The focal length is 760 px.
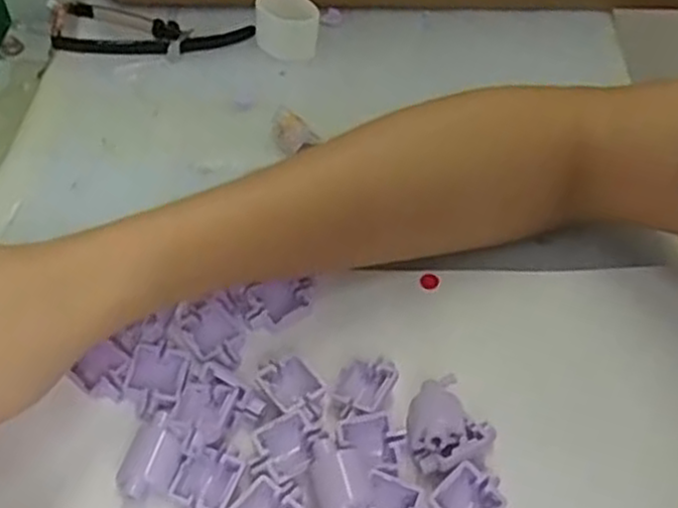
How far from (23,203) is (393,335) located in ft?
0.566

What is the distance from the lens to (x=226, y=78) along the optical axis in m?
0.392

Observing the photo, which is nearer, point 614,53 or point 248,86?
point 248,86

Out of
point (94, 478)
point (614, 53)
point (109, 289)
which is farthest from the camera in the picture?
point (614, 53)

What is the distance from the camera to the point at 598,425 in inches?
11.02

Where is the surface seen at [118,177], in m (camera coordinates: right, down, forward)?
(-0.099, -0.035, 0.345)

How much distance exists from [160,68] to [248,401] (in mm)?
201

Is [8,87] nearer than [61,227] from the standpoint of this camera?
No

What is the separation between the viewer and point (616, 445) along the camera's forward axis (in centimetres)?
27.4

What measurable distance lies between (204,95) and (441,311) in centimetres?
16.8

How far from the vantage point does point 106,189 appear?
340 millimetres

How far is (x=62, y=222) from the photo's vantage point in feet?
1.082

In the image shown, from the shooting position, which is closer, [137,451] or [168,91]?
[137,451]

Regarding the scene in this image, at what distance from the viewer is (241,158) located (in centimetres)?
35.6

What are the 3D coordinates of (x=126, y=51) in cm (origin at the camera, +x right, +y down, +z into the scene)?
(-11.0, -10.5, 39.5)

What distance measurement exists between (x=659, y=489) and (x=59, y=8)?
13.89 inches

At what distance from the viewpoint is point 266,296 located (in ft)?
0.976

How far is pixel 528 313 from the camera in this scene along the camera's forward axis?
0.307 m

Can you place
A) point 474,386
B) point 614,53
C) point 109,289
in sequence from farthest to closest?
point 614,53 > point 474,386 > point 109,289

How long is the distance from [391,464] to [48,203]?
188 millimetres

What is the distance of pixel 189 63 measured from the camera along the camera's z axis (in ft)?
1.293

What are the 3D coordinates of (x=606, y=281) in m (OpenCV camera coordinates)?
(0.109, 0.011, 0.311)

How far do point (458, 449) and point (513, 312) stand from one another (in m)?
0.074
